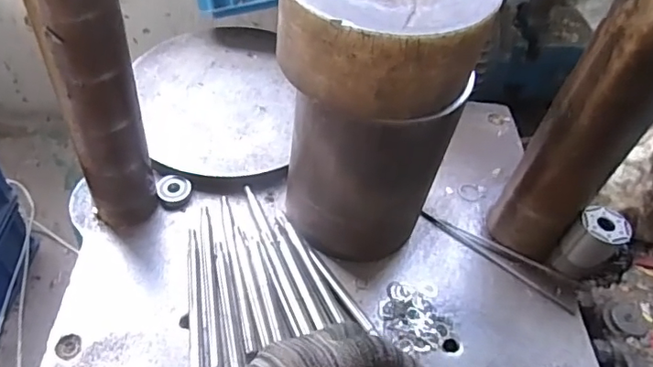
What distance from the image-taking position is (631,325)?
1.994ft

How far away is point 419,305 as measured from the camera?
19.50 inches

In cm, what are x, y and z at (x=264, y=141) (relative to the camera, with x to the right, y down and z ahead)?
(-7.1, -4.7, 57.4)

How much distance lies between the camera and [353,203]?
0.452 meters

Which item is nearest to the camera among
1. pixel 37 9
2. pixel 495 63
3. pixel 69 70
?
pixel 37 9

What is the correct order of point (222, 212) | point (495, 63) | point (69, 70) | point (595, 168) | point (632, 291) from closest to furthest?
1. point (69, 70)
2. point (595, 168)
3. point (222, 212)
4. point (632, 291)
5. point (495, 63)

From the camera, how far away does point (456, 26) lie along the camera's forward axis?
335 mm

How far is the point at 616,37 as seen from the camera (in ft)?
1.243

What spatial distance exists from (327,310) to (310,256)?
5.5 cm

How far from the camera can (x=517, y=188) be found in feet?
1.676

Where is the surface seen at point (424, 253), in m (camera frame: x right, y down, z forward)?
(0.089, 0.067, 0.532)

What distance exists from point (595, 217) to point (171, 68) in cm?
47.4

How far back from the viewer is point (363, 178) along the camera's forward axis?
0.422 m

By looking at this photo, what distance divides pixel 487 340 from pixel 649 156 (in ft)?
1.052

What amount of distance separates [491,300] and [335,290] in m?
0.141

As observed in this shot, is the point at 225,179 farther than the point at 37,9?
Yes

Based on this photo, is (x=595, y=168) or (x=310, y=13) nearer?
(x=310, y=13)

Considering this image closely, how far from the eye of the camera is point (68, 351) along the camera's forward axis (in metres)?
0.424

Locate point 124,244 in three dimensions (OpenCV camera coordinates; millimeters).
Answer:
(-201, 61, 498)

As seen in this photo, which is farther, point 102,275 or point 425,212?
point 425,212

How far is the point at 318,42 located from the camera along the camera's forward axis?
344 mm

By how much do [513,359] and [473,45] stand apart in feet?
0.884

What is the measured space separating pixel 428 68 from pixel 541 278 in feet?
0.921
